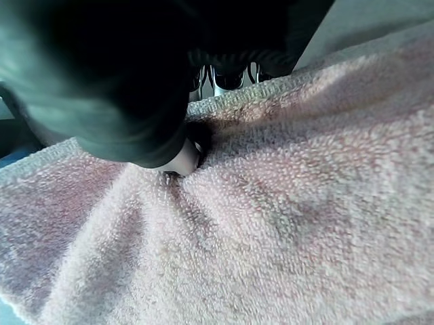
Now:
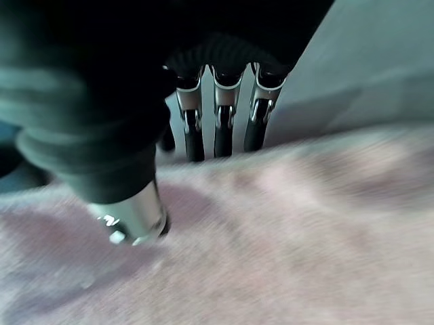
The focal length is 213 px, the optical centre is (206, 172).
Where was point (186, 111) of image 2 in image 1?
moved
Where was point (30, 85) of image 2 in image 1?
on the gripper
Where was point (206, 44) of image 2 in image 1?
on the gripper
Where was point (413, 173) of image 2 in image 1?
out of view
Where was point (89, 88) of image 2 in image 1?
on the gripper
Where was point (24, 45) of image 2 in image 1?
on the gripper
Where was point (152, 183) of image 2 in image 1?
on the gripper
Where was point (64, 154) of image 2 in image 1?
on the gripper
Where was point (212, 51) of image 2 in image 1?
on the gripper
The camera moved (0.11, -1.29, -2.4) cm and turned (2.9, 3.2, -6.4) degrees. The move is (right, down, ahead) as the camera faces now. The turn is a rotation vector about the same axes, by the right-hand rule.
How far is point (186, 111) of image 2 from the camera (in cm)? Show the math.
Same point in image 1: it moved, so can't triangulate
Depth by eye ≈ 14.4 cm
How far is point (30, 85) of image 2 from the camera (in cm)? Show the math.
Same point in image 1: it moves with the camera, so can't triangulate
Depth by eye ≈ 4.4 cm
